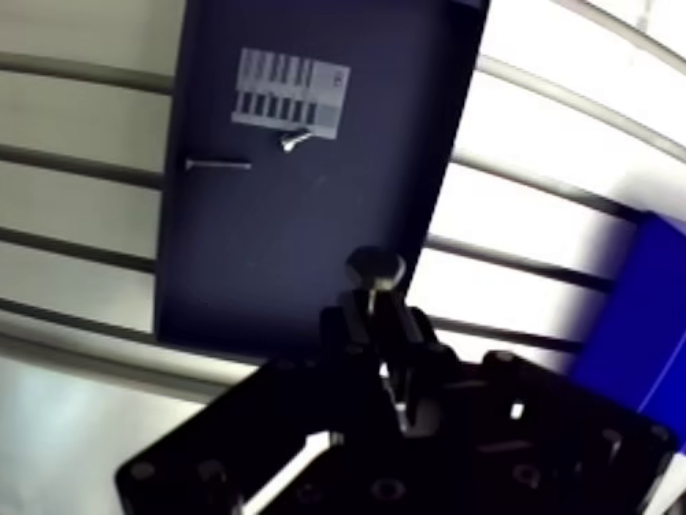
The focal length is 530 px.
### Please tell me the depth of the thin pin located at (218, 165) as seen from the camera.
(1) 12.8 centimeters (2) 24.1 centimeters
(2)

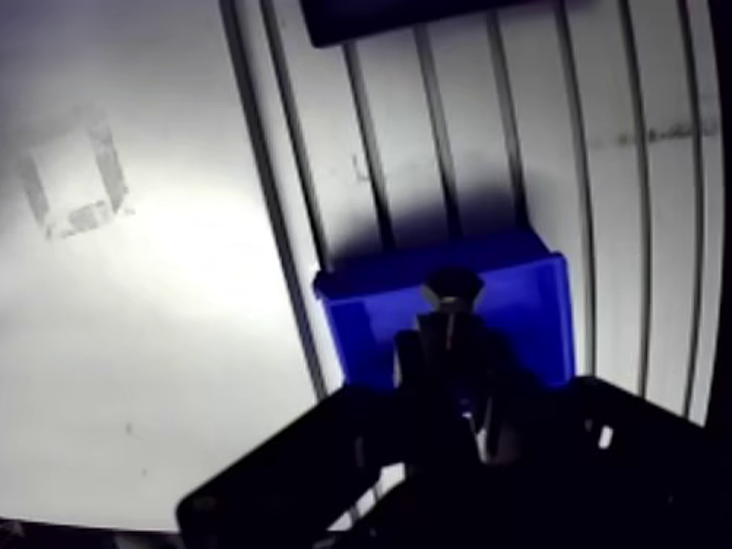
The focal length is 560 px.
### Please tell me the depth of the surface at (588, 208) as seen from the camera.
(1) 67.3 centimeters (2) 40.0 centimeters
(2)

